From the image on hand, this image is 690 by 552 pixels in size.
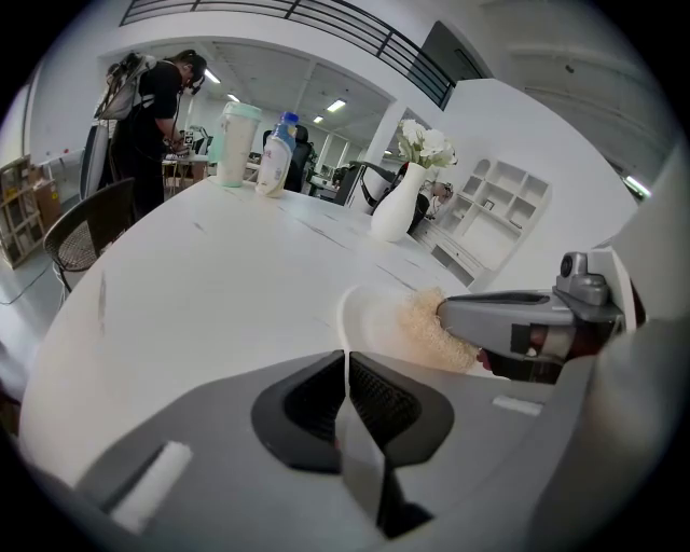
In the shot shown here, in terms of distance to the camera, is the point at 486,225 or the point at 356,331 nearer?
the point at 356,331

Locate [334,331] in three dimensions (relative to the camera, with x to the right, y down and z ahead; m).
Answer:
(-0.007, 0.052, 0.138)

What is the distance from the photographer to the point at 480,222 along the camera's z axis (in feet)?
5.539

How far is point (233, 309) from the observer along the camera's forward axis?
114 mm

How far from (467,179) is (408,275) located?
2460 mm

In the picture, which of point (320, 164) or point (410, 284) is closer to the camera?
point (410, 284)

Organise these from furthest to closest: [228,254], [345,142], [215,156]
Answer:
[345,142] → [215,156] → [228,254]

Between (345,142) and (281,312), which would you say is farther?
(345,142)

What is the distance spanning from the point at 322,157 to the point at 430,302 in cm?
589.6

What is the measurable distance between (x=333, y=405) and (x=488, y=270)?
1.927m

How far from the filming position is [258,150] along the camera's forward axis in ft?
13.091

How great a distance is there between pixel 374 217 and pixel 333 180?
115.82 inches

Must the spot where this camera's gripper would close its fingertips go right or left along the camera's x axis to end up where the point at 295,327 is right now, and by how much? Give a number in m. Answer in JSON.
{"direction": "left", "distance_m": 0.047}

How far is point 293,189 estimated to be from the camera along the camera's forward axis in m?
1.629

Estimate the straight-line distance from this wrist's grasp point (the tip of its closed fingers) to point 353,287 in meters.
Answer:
0.083

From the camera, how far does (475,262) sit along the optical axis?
132.4cm

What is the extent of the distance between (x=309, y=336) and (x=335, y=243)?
7.53 inches

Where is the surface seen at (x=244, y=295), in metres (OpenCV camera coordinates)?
(-0.086, 0.021, 0.129)

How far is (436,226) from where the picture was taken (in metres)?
1.785

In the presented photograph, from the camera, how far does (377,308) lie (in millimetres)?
183

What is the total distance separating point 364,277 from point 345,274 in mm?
32

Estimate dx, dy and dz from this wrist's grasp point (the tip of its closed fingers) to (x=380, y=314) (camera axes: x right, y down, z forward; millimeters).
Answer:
(34, -6, 68)

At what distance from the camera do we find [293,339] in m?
0.118

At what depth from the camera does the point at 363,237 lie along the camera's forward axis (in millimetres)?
368

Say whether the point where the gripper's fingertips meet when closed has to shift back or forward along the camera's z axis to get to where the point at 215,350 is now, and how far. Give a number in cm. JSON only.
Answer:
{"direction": "back", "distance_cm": 2.5}

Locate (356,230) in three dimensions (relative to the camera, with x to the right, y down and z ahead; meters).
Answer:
(0.033, -0.104, 0.393)

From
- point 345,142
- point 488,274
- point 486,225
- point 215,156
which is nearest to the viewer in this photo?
point 215,156
